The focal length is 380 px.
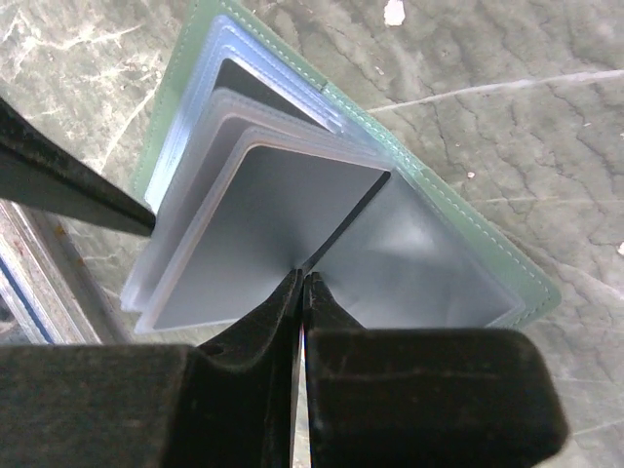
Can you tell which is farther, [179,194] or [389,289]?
[389,289]

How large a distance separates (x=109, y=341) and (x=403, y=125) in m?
0.249

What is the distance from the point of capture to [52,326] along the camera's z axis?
0.922ft

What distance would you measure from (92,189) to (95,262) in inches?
6.18

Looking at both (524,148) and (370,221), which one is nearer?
(524,148)

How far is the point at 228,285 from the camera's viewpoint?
0.136 metres

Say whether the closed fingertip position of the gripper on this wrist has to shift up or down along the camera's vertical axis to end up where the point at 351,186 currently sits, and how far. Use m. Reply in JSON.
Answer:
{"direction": "up", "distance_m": 0.032}

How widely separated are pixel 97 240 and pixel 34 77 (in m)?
0.092

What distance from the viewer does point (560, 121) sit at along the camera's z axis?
0.107m

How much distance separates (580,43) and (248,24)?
0.105 metres

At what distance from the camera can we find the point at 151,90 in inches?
6.61

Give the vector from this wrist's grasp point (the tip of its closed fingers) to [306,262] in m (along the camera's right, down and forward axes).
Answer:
(-0.002, -0.005, 0.001)

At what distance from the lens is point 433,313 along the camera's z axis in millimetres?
137

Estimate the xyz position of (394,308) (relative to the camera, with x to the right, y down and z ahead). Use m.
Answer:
(0.028, 0.029, 0.142)

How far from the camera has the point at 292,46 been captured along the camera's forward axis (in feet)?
0.439

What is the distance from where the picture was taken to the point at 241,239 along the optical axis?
11.9 cm

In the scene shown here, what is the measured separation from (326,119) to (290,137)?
0.111 feet

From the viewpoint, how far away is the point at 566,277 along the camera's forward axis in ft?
0.390

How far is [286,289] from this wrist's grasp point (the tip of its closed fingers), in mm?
30

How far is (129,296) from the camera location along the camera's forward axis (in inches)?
5.08

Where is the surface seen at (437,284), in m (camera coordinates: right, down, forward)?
(0.041, 0.018, 0.132)

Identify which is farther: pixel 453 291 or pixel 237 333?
pixel 453 291

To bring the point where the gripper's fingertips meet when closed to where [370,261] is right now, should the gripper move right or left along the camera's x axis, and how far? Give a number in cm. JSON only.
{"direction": "right", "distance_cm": 2.2}

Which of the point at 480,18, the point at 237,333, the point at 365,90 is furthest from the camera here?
the point at 365,90

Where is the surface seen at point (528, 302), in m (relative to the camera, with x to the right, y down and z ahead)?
(0.069, 0.023, 0.125)

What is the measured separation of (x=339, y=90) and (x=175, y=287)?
0.279ft

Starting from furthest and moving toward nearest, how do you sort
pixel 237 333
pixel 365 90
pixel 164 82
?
pixel 164 82
pixel 365 90
pixel 237 333
